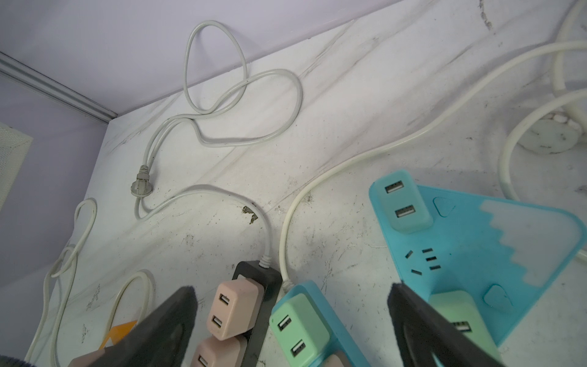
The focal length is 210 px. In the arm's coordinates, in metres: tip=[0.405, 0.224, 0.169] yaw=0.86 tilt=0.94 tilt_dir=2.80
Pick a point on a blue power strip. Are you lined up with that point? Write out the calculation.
Blue power strip: pixel (492, 247)
Going straight down, the gripper lands at: (351, 278)
Gap right in the picture ≈ 0.110 m
Gap up in the picture ≈ 0.022 m
Picture right, in the arm's axes = (cos(yaw), sin(yaw)) = (cos(0.86), sin(0.86)) = (0.652, 0.758)
Picture up, in the arm's axes = (-sin(yaw), cos(yaw)) = (-0.758, 0.652)
Move = gap right * picture right + gap up * picture up = 0.110 * (0.652, 0.758) + 0.022 * (-0.758, 0.652) = (0.055, 0.098) m
Goal = tip + move = (0.405, 0.224) + (0.055, 0.098) = (0.460, 0.322) m
Distance to move = sqrt(0.055^2 + 0.098^2) = 0.112 m
Lined up (within 0.02 m)? 0.112 >= 0.02, so no
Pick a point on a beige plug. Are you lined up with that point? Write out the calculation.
Beige plug: pixel (239, 293)
Going straight down, the gripper lands at: (351, 278)
Gap right in the picture ≈ -0.092 m
Gap up in the picture ≈ -0.010 m
Picture right, in the arm's axes = (cos(yaw), sin(yaw)) = (cos(0.86), sin(0.86)) = (0.652, 0.758)
Picture up, in the arm's axes = (-sin(yaw), cos(yaw)) = (-0.758, 0.652)
Move = gap right * picture right + gap up * picture up = -0.092 * (0.652, 0.758) + (-0.010) * (-0.758, 0.652) = (-0.052, -0.076) m
Goal = tip + move = (0.405, 0.224) + (-0.052, -0.076) = (0.353, 0.148) m
Distance to move = sqrt((-0.052)^2 + (-0.076)^2) = 0.092 m
Lined up (within 0.02 m)? 0.092 >= 0.02, so no
